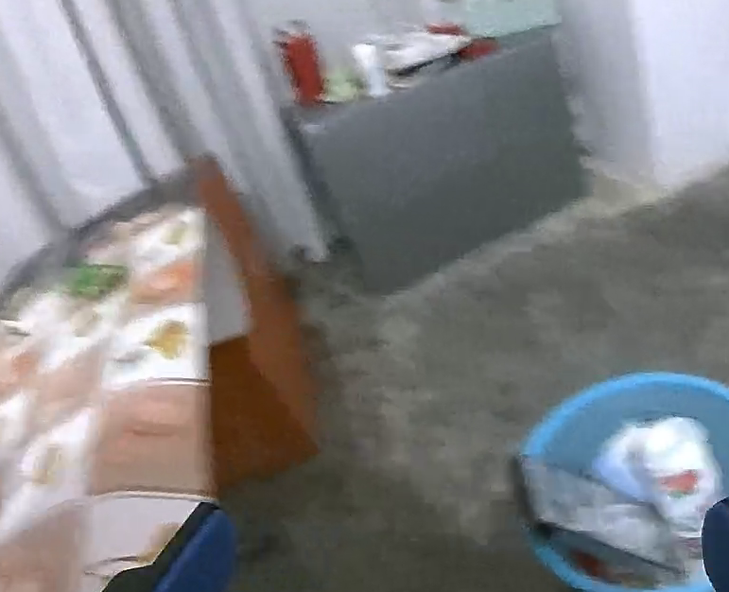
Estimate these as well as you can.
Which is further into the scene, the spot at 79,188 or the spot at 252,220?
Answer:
spot at 252,220
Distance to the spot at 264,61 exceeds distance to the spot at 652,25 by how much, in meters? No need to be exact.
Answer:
0.2
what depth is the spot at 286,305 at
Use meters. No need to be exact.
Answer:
1.3
